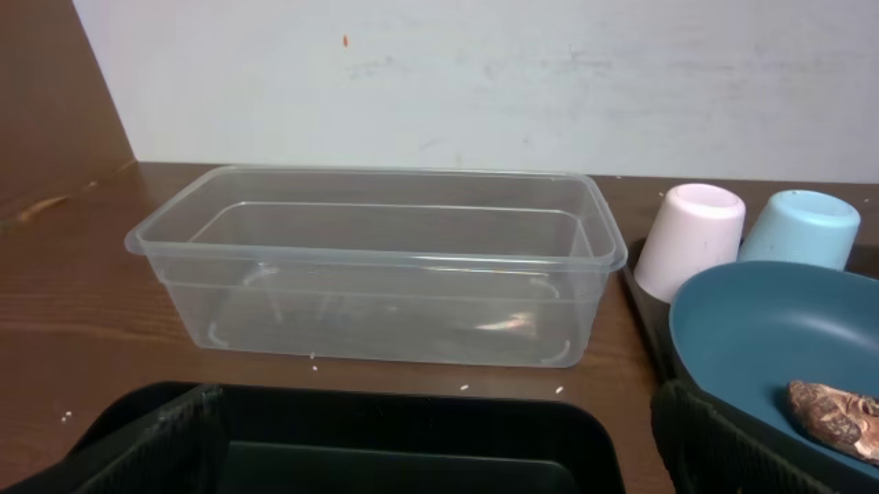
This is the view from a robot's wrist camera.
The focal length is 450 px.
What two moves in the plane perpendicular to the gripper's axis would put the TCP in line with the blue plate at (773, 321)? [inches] 9.6 to the right / 4.7 down
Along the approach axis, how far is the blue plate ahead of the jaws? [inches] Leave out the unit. 7.8
